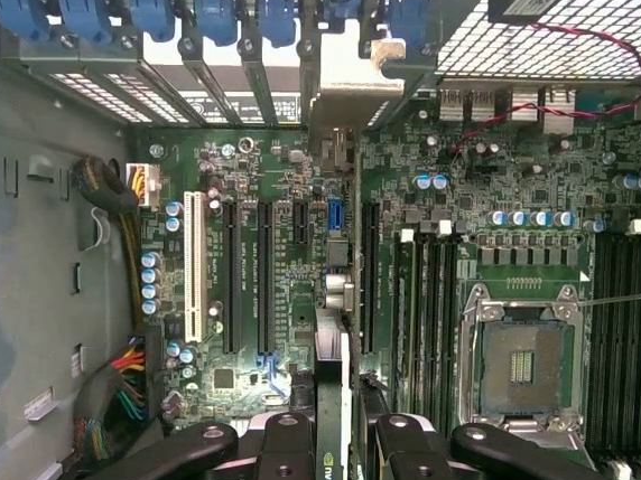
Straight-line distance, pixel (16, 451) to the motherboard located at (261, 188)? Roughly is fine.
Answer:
17 cm
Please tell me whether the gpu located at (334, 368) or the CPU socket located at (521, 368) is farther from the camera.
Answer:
the CPU socket
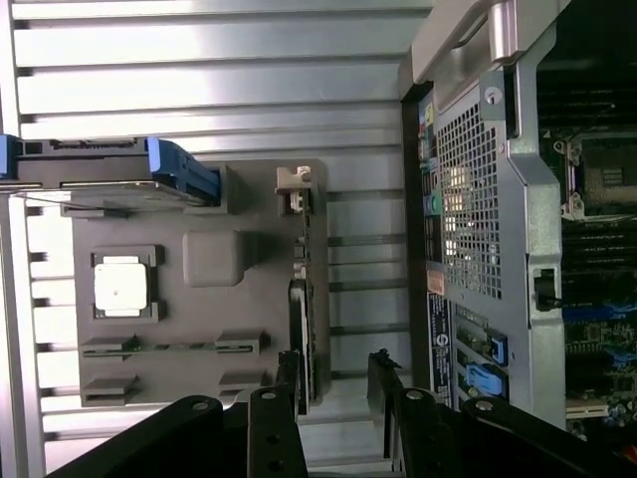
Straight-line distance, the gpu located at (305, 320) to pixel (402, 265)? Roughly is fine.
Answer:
12 cm
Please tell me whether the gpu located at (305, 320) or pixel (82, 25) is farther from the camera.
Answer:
pixel (82, 25)
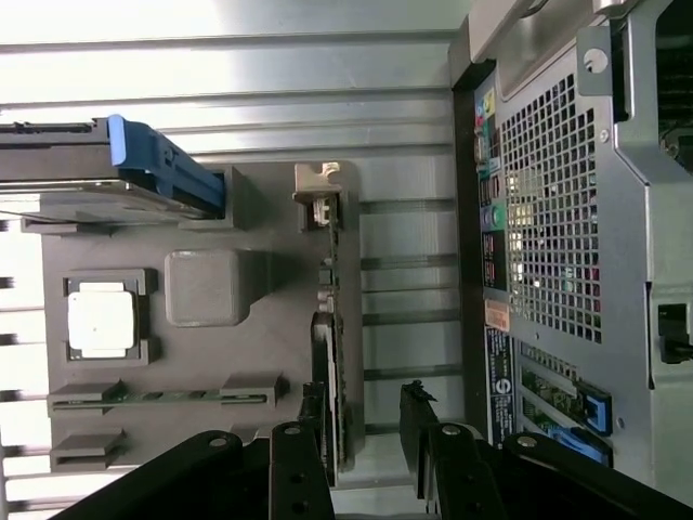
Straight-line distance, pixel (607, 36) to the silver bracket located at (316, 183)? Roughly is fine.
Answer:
12 cm
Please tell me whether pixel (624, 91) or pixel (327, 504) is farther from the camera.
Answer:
pixel (624, 91)
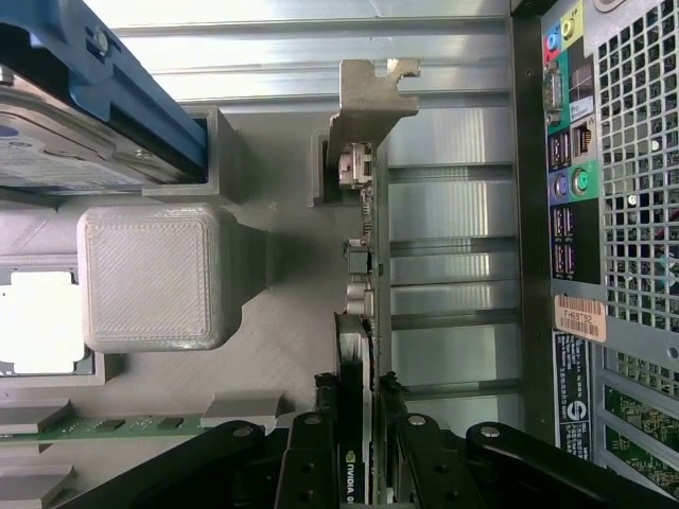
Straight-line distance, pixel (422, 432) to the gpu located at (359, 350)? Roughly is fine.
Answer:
4 cm
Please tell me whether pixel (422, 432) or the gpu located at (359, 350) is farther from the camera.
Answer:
the gpu located at (359, 350)
